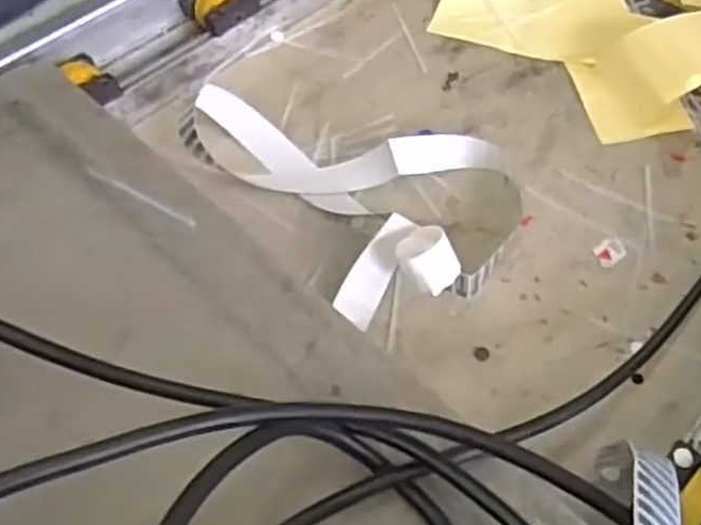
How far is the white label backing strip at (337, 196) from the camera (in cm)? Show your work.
Opposite edges: (195, 116), (514, 182)
Physical size ≈ 24.7 cm
Size in the image = √((514 − 195)² + (182 − 116)²) = 326 px
Focal length ≈ 790 px
Depth = focal length × physical size ÷ size in the image = 790 × 24.7 ÷ 326 = 59.9 cm
